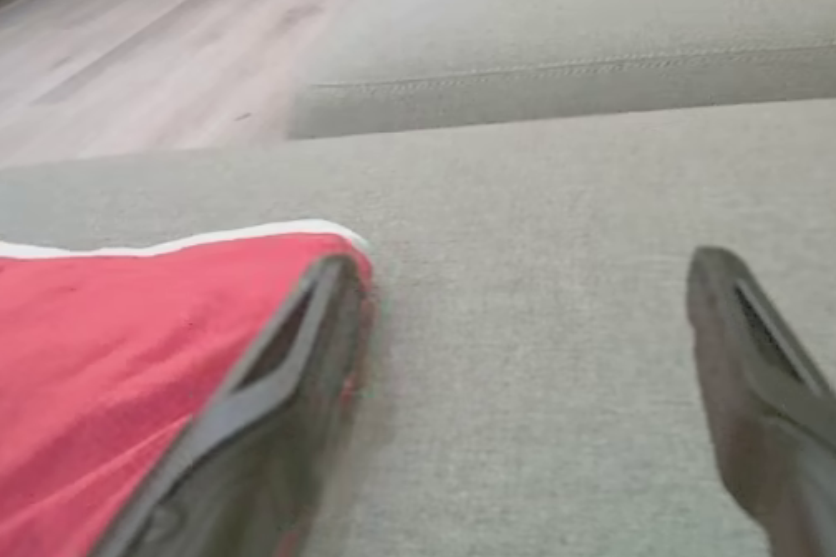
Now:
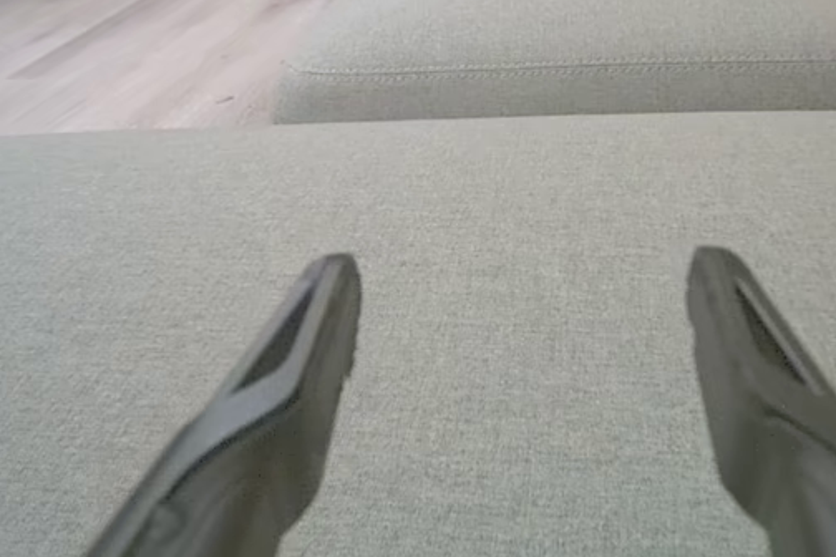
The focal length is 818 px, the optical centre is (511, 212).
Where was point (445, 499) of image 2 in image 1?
[468, 538]
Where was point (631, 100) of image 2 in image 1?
[649, 96]
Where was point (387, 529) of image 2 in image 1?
out of view
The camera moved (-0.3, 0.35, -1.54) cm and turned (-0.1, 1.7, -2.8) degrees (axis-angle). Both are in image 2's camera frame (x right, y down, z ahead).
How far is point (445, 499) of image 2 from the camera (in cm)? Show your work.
Match in image 1: (468, 538)
Lens distortion: small
With the camera's turn undone = (468, 538) rotated by (0.1, -1.7, 2.8) degrees = (428, 534)
Disparity in y = 534 - 499 = 35 px
Pixels from centre = 534 - 212 = 322 px
Depth = (focal length * move down - pixels from centre * move ahead) / disparity = (818 * 0.35 - 322 * (-1.54)) / 35 = (286.3 - (-495.88)) / 35 = 782.18 / 35 = 22.3 cm
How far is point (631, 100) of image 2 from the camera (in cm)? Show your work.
Match in image 1: (649, 96)
Lens distortion: small
With the camera's turn undone = (649, 96) rotated by (0.1, -1.7, 2.8) degrees = (630, 101)
Disparity in x = 630 - 631 = -1 px, too small to triangulate
Estimated depth ≈ 63.7 cm
